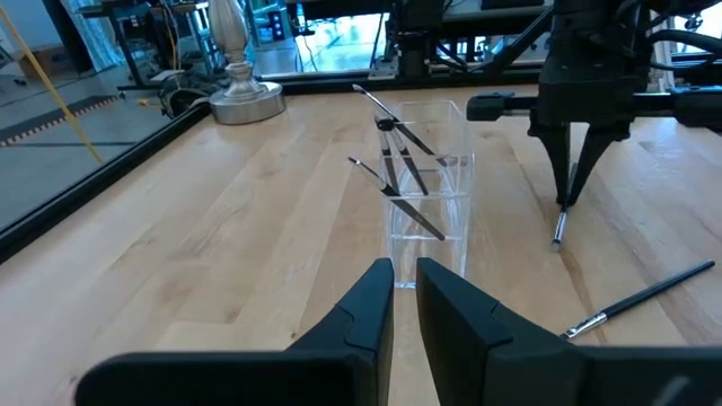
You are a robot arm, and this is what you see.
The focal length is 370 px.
* **nearest pick (the spot at (290,111), the spot at (331,147)):** The spot at (331,147)
* **the spot at (106,320) → the spot at (93,46) length:** 455.6 cm
* **farthest of the spot at (106,320) and the spot at (93,46):** The spot at (93,46)
* **measured depth of the spot at (279,49):** 350.9 cm
* **the spot at (421,281)–the spot at (290,111) distance:** 57.5 cm
* **line length the spot at (331,147) to the spot at (279,49):** 343.7 cm
* **farther target (the spot at (421,281), the spot at (169,199)):** The spot at (169,199)
